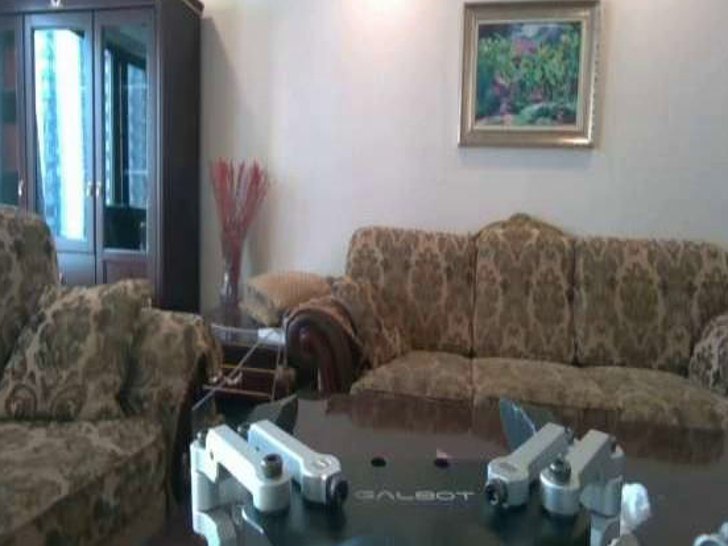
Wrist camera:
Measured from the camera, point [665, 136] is two hundred thirty-seven centimetres away.
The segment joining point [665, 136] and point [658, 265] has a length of sixty-five centimetres.
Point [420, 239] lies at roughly two hundred forty-two centimetres from the camera.
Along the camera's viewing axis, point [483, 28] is two hundred fifty-four centimetres out.
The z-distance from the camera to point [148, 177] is two hundred sixty-two centimetres.
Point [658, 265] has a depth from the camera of two hundred twelve centimetres.
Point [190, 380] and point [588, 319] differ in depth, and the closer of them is point [190, 380].
